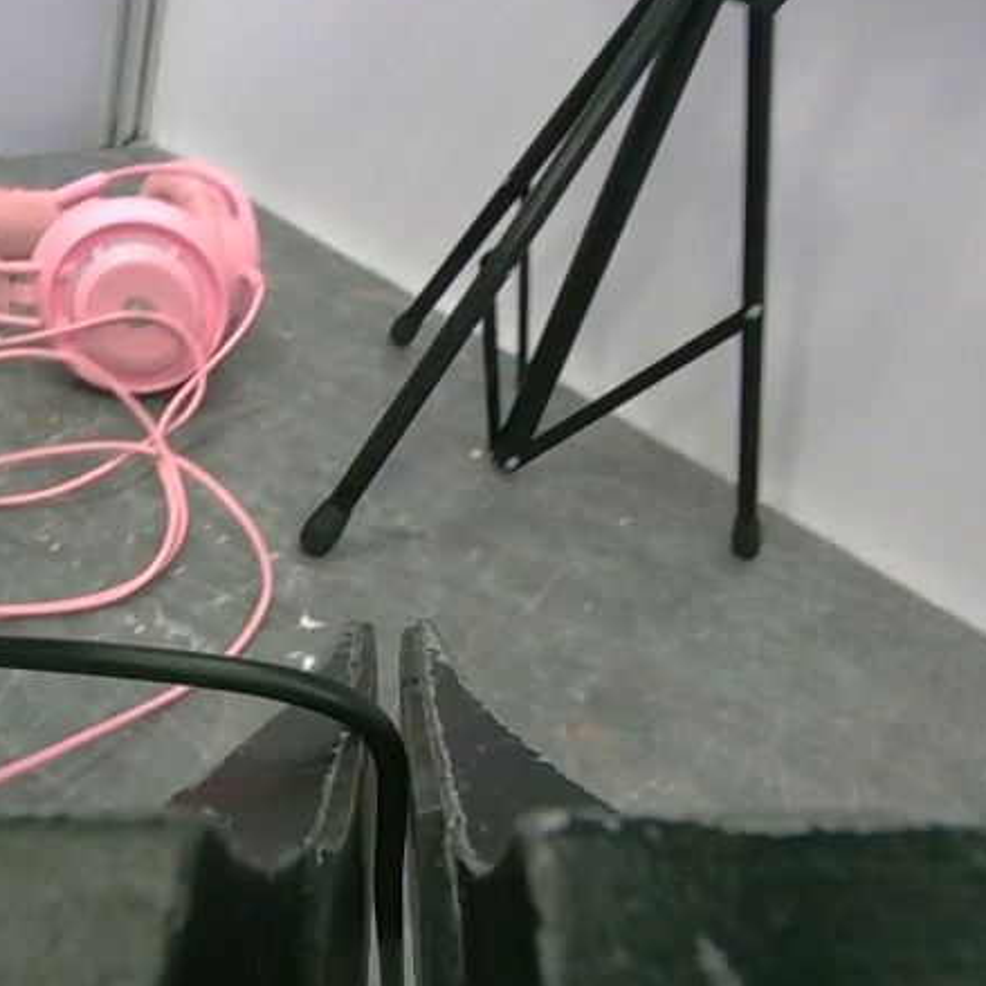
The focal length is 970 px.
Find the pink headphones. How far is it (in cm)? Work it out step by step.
Location: (70, 257)
Opposite edges: (62, 186), (88, 382)
Span in pixels = √((88 − 62)² + (382 − 186)²) = 198 px
Physical span ≈ 10.5 cm
Depth = focal length × physical span ÷ span in pixels = 970 × 10.5 ÷ 198 = 51.4 cm
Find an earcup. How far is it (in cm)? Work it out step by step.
Location: (129, 257)
Opposite edges: (130, 199), (139, 394)
Span in pixels = √((139 − 130)² + (394 − 199)²) = 195 px
Physical span ≈ 10.1 cm
Depth = focal length × physical span ÷ span in pixels = 970 × 10.1 ÷ 195 = 50.2 cm
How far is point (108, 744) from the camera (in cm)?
35.9
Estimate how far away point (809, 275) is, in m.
0.62
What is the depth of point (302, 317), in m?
0.68
